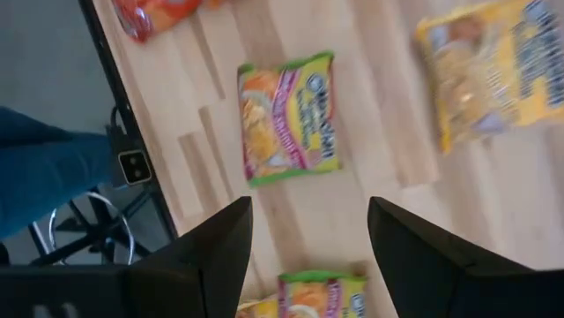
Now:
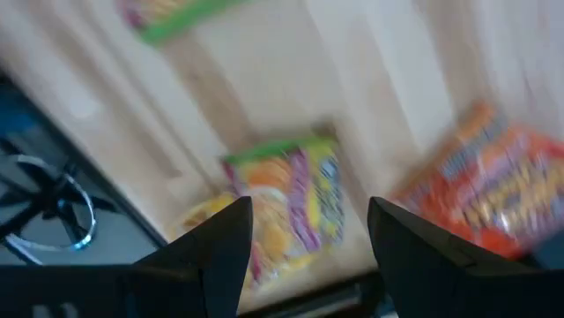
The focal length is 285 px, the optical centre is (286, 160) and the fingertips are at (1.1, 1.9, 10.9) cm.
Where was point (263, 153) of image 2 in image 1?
[310, 277]
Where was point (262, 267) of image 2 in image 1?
out of view
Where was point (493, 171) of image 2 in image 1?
out of view
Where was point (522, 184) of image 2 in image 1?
out of view
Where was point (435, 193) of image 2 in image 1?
out of view
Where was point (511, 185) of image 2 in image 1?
out of view
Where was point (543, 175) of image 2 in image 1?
out of view
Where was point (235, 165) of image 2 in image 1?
[287, 283]
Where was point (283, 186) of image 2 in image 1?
[319, 310]
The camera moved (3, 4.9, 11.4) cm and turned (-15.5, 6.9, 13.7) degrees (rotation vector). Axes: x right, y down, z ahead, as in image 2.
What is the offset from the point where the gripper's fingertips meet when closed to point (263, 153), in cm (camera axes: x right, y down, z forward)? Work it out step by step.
Same point in image 1: (310, 277)
Lens distortion: small
Without the rotation = (310, 277) rotated by (15.5, -6.9, -13.7) degrees = (292, 190)
Shift in y = 190 - 153 = 37 px
Pixels from centre = 190 - 160 = 30 px
Depth = (focal length * move down - pixels from centre * move ahead) / shift = (285 * 4.9 - 30 * 11.4) / 37 = (1396.5 - 342) / 37 = 1054.5 / 37 = 28.5 cm
Right of the camera = (x - centre x) * depth / focal length = (263 - 286) * 28.5 / 285 = -2.3 cm
Down from the camera = (y - centre y) * depth / focal length = (153 - 160) * 28.5 / 285 = -0.7 cm
From the fingertips = (right, down, depth) - fingertips = (-2.3, -0.7, 28.5) - (1.1, 1.9, 10.9) = (-3.4, -2.6, 17.6) cm
Between the fingers? no
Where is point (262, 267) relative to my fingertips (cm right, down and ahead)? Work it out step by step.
Same point in image 1: out of view, so can't triangulate
Depth ~ 30.9 cm
Right of the camera = (x - centre x) * depth / focal length = (262 - 286) * 30.9 / 285 = -2.6 cm
Down from the camera = (y - centre y) * depth / focal length = (267 - 160) * 30.9 / 285 = 11.6 cm
From the fingertips = (right, down, depth) - fingertips = (-2.6, 11.6, 30.9) - (1.1, 1.9, 10.9) = (-3.7, 9.7, 20.0) cm
Between the fingers? no
